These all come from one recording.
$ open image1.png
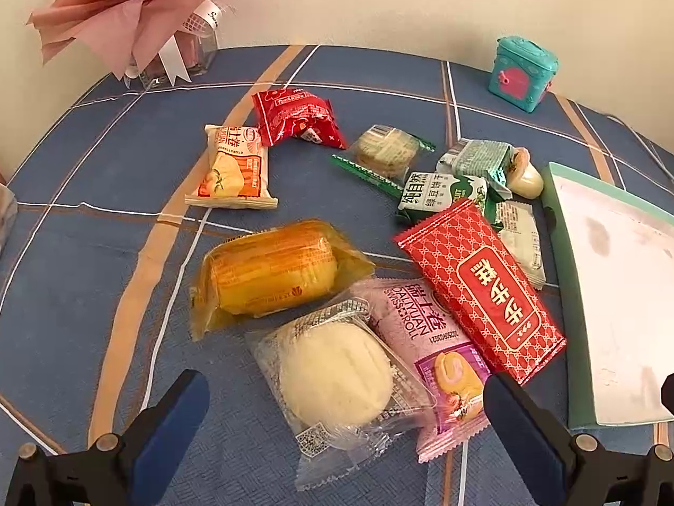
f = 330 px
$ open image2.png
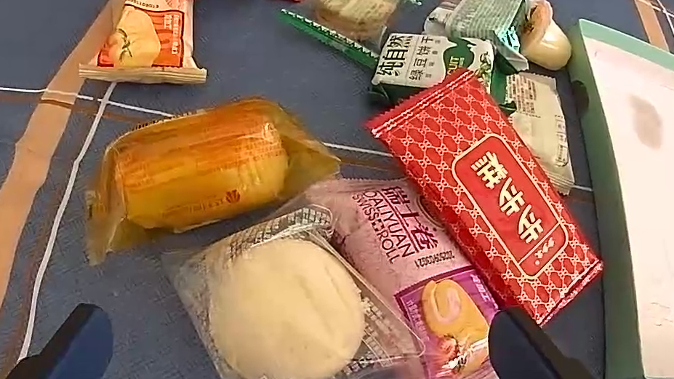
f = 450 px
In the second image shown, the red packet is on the right.
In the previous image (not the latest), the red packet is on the right.
